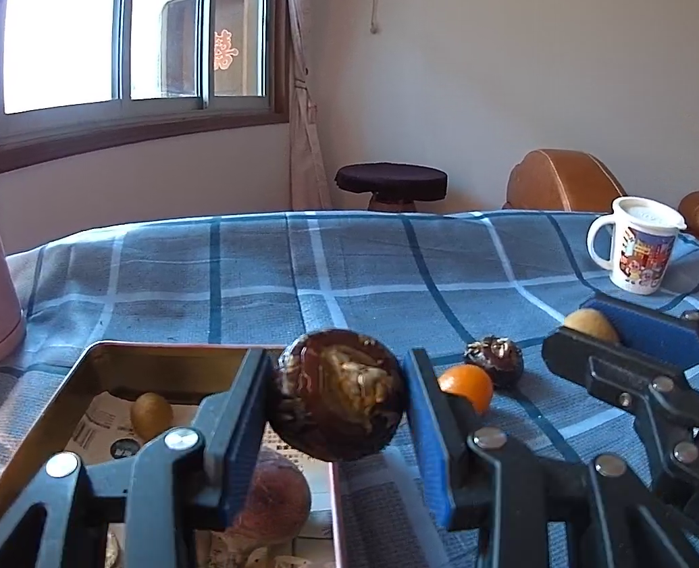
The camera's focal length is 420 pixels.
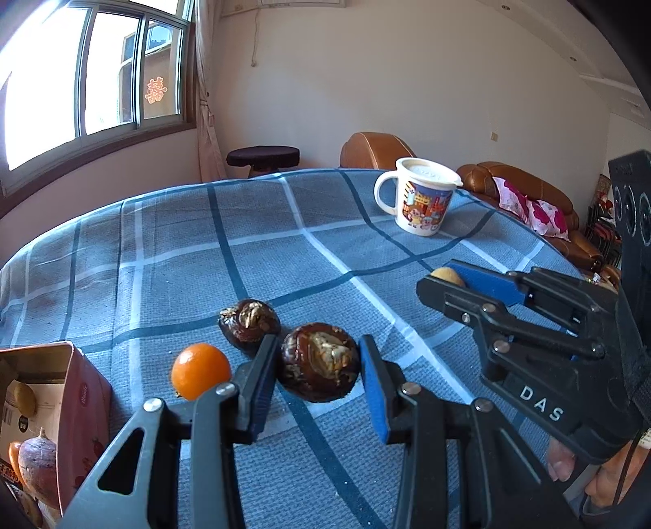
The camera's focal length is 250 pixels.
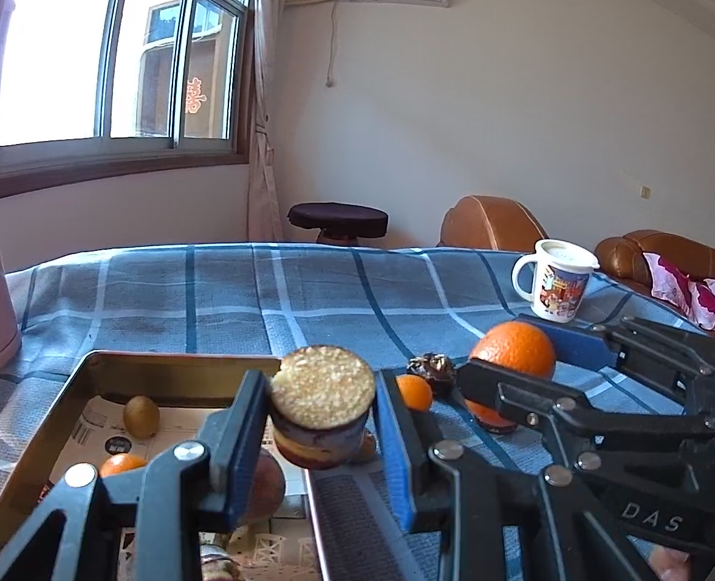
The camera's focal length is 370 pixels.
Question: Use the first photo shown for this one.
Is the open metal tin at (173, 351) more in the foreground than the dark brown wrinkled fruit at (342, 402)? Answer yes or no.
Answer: no

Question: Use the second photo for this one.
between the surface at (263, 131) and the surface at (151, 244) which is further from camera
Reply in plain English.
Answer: Between the surface at (263, 131) and the surface at (151, 244), the one lying at greater depth is the surface at (263, 131).

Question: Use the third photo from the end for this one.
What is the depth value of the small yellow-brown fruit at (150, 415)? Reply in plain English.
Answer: The z-distance from the camera to the small yellow-brown fruit at (150, 415) is 20.8 centimeters.

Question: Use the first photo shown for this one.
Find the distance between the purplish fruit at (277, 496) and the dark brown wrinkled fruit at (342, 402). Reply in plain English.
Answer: The straight-line distance between the purplish fruit at (277, 496) and the dark brown wrinkled fruit at (342, 402) is 7.4 centimeters.

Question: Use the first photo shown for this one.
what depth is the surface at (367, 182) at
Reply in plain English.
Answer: From where the picture was taken, the surface at (367, 182) is about 206.7 centimeters away.

